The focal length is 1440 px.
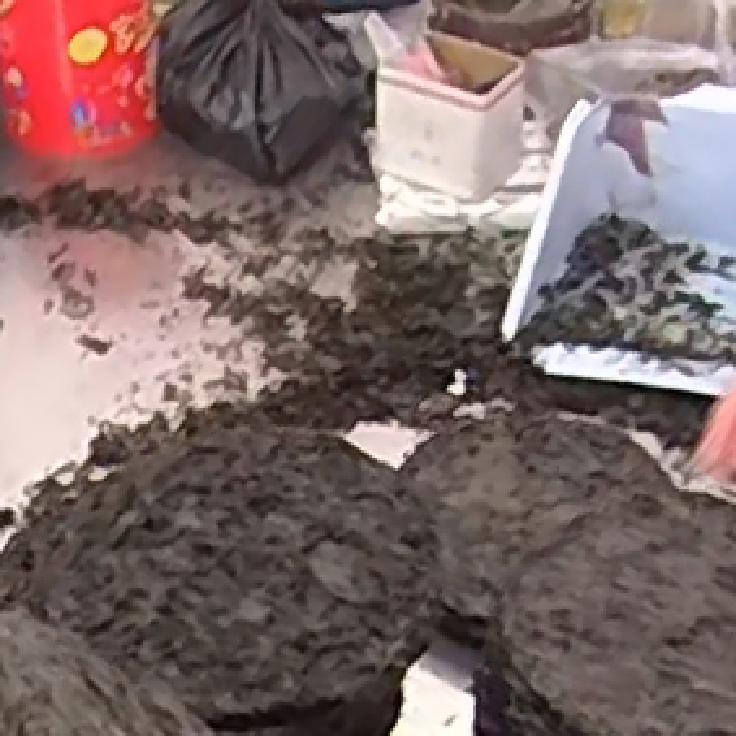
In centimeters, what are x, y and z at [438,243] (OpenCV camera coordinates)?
(6.5, -11.5, 134.1)

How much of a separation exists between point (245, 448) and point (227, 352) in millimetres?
409

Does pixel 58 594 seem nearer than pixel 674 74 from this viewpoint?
Yes

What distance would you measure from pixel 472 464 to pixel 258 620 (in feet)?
1.179

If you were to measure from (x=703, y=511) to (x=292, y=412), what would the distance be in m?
0.408

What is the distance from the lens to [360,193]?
140.8 centimetres

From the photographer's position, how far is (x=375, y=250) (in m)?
1.335

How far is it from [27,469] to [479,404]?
0.358 metres

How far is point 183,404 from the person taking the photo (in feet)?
3.850

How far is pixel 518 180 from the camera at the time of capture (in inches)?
54.63

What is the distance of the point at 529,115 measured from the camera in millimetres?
1437

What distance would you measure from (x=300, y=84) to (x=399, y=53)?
0.492 ft

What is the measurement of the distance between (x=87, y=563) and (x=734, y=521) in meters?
0.360

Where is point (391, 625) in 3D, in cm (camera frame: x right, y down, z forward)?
(1.2, 12.7, 71.1)

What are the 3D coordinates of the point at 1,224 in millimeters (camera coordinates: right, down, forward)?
(-345, -135, 1373)

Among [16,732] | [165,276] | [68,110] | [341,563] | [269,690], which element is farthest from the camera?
[68,110]

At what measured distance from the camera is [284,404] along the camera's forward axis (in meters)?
1.157

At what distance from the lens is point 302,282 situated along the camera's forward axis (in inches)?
51.21

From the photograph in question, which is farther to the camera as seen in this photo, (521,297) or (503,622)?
(521,297)

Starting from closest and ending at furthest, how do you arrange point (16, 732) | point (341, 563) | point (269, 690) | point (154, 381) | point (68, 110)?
point (16, 732) < point (269, 690) < point (341, 563) < point (154, 381) < point (68, 110)

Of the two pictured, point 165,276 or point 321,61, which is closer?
point 165,276

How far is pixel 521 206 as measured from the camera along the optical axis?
4.471 ft

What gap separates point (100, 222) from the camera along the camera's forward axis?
1364 millimetres
